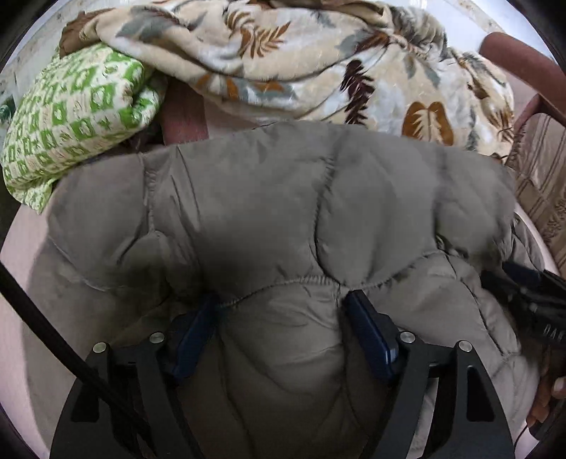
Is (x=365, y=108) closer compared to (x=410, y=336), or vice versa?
(x=410, y=336)

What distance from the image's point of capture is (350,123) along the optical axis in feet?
0.974

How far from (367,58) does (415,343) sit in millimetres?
376

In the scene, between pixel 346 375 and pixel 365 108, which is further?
pixel 365 108

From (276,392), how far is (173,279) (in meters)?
0.083

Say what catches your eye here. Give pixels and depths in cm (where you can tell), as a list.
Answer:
- puffy grey-brown quilted jacket (283, 197): 11.8 cm
- green-and-white checked quilt (77, 109)

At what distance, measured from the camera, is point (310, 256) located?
0.390 feet

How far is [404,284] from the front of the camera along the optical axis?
112mm

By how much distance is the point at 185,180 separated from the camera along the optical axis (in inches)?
4.69

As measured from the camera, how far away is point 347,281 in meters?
0.114

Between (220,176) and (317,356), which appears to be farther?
(220,176)

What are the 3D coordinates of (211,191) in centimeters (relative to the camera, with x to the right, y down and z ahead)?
(-4.0, -2.5, 11.7)

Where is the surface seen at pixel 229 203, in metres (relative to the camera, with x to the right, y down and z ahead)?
(-0.029, -0.018, 0.116)

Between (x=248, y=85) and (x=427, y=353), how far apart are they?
310 millimetres

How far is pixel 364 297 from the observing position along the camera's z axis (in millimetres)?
100

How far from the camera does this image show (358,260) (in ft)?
0.379

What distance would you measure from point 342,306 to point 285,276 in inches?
1.37

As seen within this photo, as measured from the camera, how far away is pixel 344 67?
9.59 inches
